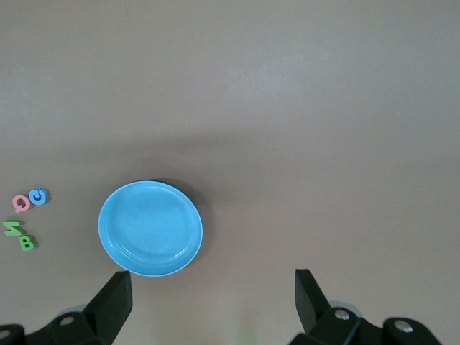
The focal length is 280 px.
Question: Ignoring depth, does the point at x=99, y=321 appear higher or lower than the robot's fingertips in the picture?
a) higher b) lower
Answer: b)

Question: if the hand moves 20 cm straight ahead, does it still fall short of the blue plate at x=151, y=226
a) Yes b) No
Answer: a)

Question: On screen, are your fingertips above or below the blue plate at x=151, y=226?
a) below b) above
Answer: a)

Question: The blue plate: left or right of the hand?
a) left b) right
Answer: a)

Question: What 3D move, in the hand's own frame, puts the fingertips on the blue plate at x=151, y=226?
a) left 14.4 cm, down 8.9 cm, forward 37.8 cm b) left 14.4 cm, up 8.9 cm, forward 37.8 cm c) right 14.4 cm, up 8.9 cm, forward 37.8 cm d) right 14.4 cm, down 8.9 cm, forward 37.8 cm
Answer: a)

